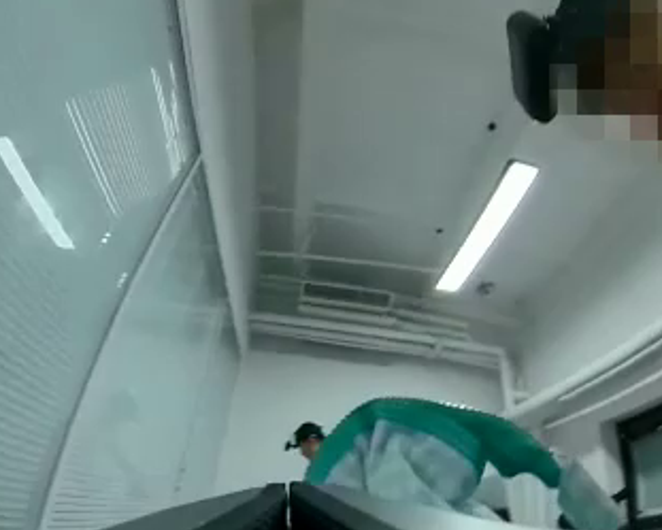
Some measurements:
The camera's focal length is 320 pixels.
<question>closer one? the spot at pixel (569,358) / the spot at pixel (494,139)</question>
<answer>the spot at pixel (494,139)</answer>
<question>Checking: how far is the spot at pixel (550,390) from my camera right now? Roughly is fine.</question>
<answer>about 8 feet</answer>
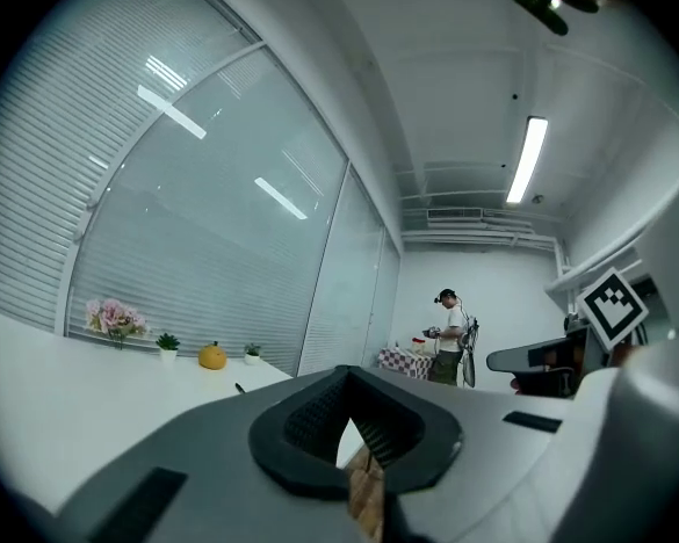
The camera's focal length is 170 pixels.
<question>closer one? the spot at pixel (268,181) / the spot at pixel (200,325)</question>
<answer>the spot at pixel (200,325)</answer>
<question>Checking: how far is the spot at pixel (243,209) from my camera right now? Roughly is fine.</question>
<answer>about 2 feet</answer>
